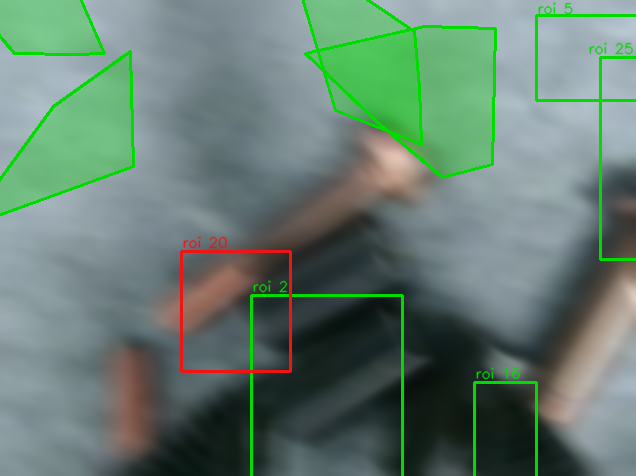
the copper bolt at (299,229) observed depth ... 5.7 inches
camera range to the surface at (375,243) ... 5.2 inches
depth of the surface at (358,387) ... 5.2 inches
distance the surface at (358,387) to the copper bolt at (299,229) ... 1.5 inches
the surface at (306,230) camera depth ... 5.7 inches
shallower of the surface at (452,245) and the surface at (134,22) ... the surface at (452,245)
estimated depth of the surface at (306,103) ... 6.2 inches
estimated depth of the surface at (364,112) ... 6.0 inches
